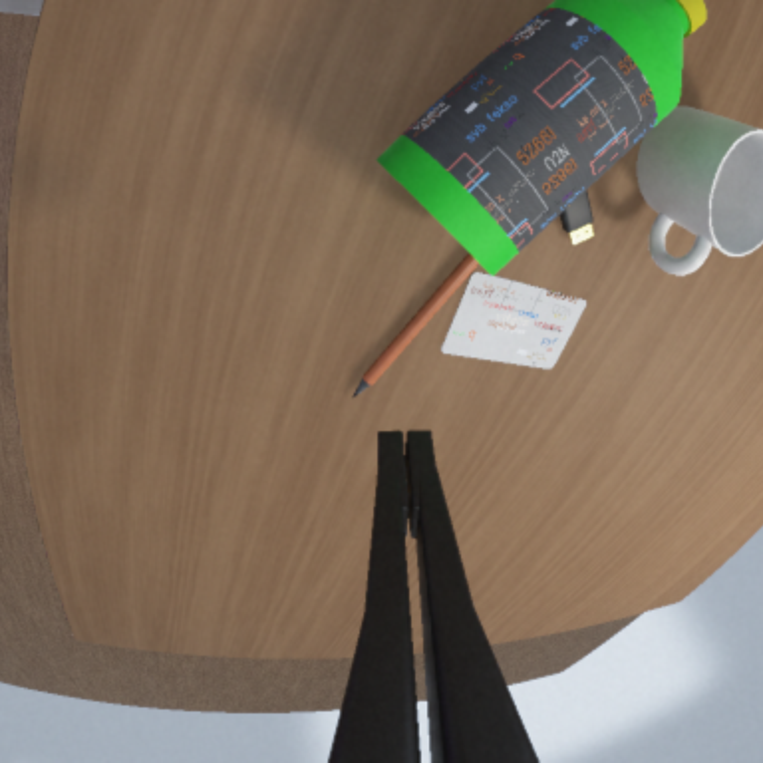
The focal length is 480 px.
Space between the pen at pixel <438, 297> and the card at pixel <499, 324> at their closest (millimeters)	5
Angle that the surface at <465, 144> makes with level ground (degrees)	45
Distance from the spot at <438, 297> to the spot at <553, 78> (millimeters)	132
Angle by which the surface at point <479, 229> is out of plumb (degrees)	89
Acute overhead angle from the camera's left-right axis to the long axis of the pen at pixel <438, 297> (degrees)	51
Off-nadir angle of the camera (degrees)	40
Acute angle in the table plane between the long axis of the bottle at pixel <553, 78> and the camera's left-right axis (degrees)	45
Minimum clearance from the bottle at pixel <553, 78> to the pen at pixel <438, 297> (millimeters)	16
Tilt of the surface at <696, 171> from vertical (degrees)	0
